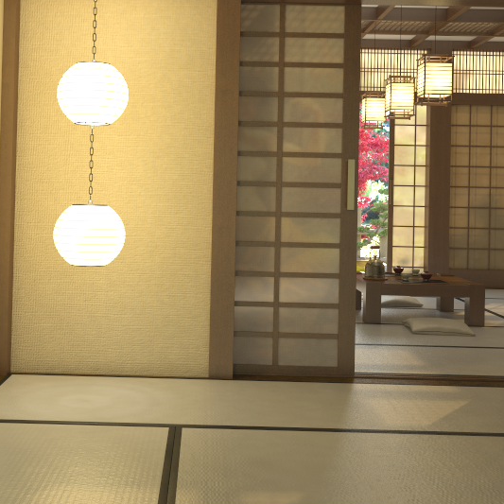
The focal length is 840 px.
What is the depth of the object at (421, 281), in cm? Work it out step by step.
Opposite edges: (396, 280), (444, 280)
Actual size ≈ 42.4 cm
Size in pixels = 444 − 396 = 48 px
Distance = focal length × actual size / size in pixels = 840 × 42.4 / 48 = 742.0 cm
